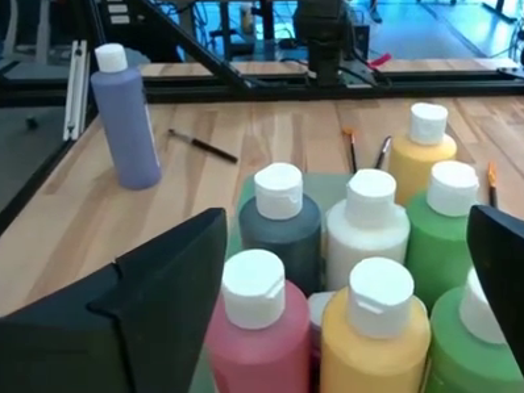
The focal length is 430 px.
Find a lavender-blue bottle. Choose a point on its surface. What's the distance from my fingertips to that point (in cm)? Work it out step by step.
Where the fingertips would meet: at (359, 228), depth ≈ 10.9 cm
Lavender-blue bottle: at (116, 79), depth ≈ 43.2 cm
Ahead = object depth − fingertip depth = 43.2 − 10.9 = 32.3 cm
Right of the fingertips ≈ -21.5 cm
Down from the fingertips ≈ -9.5 cm
Distance = √(ahead² + right² + down²) = √(32.3² + (-21.5)² + (-9.5)²) = 39.9 cm
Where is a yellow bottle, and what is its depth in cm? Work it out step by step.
Location: (377, 329)
Edges: (323, 326), (429, 326)
Apparent size = 429 − 323 = 106 px
True size ≈ 4.7 cm
Distance from the camera = focal length × true size ÷ apparent size = 430 × 4.7 ÷ 106 = 19.1 cm
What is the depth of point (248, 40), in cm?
303.3
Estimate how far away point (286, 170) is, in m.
0.249
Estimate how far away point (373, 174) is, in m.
0.245
